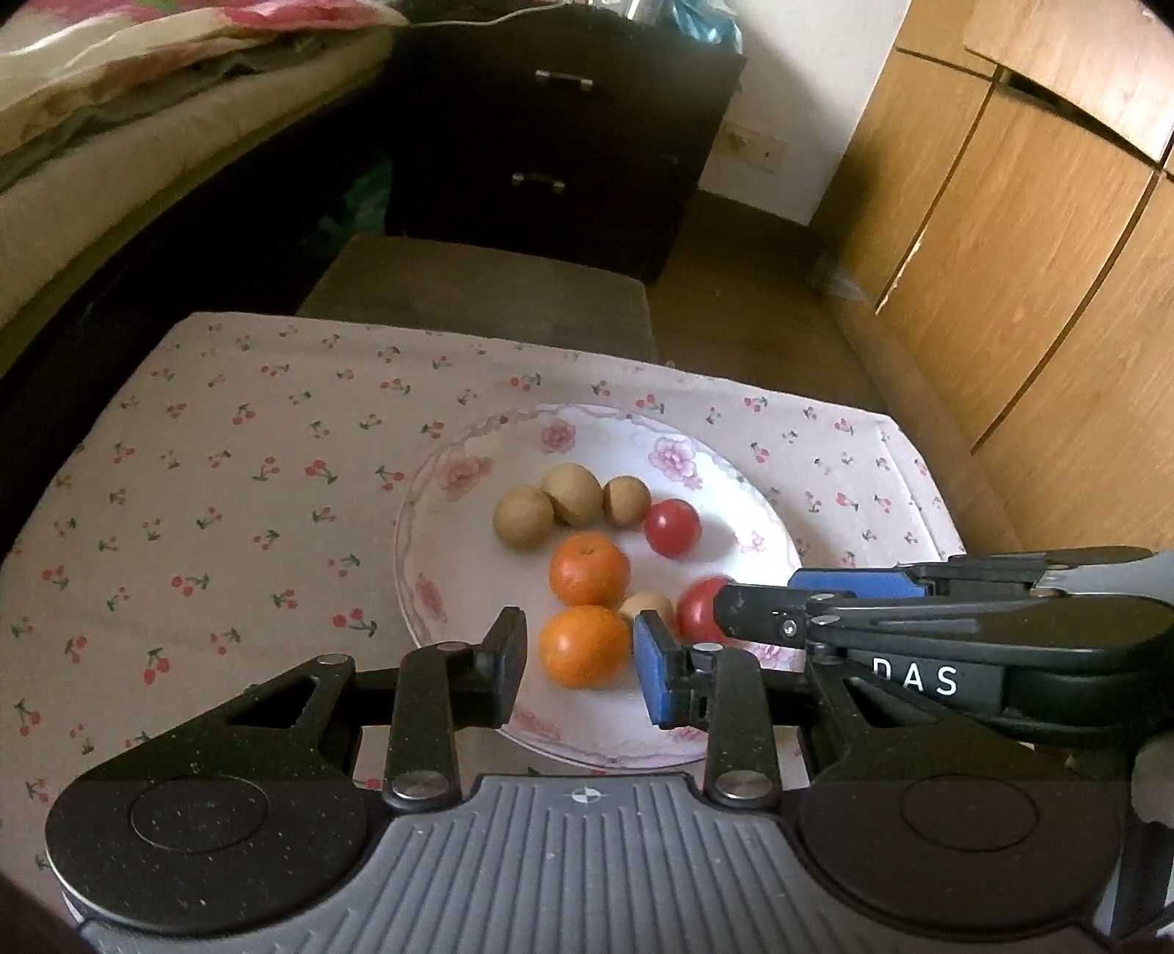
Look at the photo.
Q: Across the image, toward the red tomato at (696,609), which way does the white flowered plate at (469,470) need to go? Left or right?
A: right
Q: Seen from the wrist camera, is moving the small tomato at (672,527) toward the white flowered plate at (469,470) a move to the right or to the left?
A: left
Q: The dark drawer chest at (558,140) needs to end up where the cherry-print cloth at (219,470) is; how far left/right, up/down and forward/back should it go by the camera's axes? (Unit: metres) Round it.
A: left by 0.14, down by 0.58, back by 0.54
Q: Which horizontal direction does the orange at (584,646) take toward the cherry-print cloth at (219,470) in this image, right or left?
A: left
